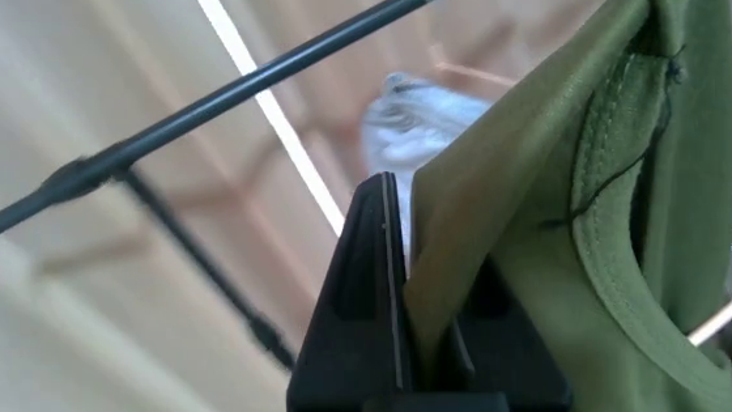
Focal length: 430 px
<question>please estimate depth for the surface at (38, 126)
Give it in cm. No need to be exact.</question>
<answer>54</answer>
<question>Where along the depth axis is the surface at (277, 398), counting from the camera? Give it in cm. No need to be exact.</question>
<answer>96</answer>
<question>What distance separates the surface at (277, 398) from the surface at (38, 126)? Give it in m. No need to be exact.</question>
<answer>0.71</answer>
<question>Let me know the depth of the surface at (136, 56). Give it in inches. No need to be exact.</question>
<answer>23</answer>
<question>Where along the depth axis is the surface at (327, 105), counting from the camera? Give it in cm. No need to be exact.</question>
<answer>66</answer>
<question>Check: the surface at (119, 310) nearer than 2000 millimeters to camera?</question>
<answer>yes</answer>
